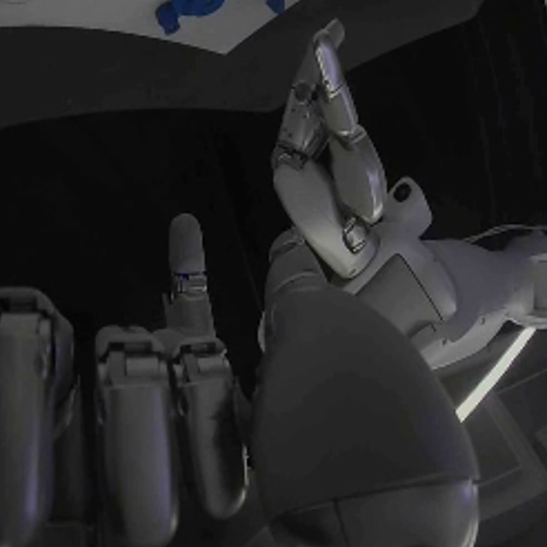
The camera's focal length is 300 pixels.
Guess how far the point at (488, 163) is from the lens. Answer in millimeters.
1232 millimeters
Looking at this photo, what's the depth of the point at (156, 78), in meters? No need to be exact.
0.38 meters
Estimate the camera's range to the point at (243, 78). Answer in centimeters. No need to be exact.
54 centimeters
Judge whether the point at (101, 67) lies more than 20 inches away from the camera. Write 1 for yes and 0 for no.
0
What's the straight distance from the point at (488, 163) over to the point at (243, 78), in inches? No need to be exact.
52 inches
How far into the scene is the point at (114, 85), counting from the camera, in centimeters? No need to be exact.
33 centimeters
